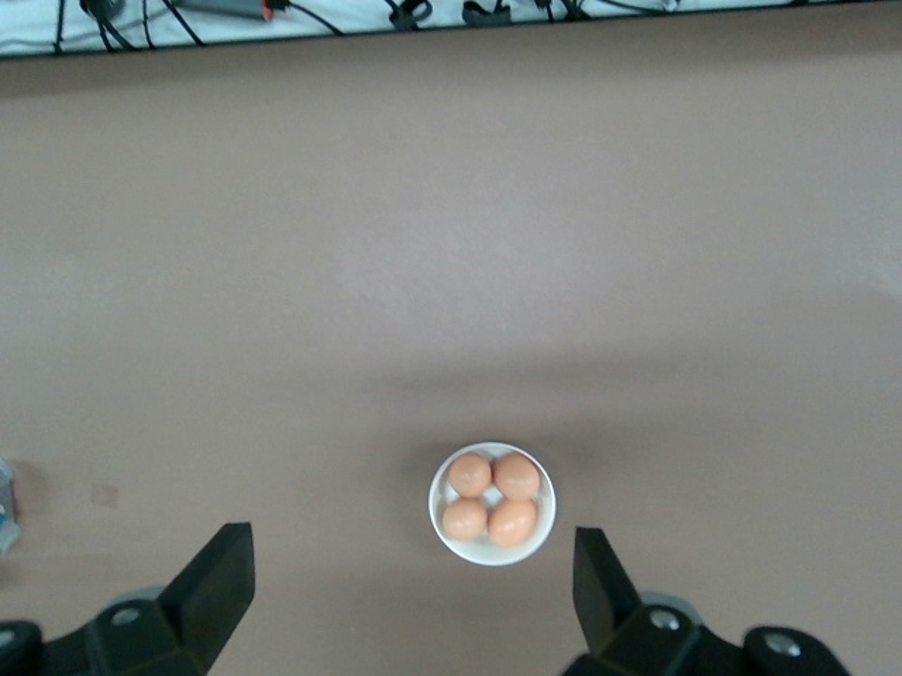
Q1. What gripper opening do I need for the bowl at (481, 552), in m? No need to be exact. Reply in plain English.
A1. The bowl at (481, 552) measures 0.12 metres across.

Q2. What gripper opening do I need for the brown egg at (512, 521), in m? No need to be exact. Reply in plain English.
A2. The brown egg at (512, 521) measures 0.04 metres across.

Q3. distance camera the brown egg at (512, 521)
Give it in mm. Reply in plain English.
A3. The brown egg at (512, 521) has a depth from the camera of 515 millimetres.

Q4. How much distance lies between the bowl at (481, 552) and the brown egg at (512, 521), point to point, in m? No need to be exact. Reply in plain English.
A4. Straight-line distance, the bowl at (481, 552) to the brown egg at (512, 521): 0.05 metres.

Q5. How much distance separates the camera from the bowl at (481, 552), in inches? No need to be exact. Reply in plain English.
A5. The distance between the lens and the bowl at (481, 552) is 21 inches.

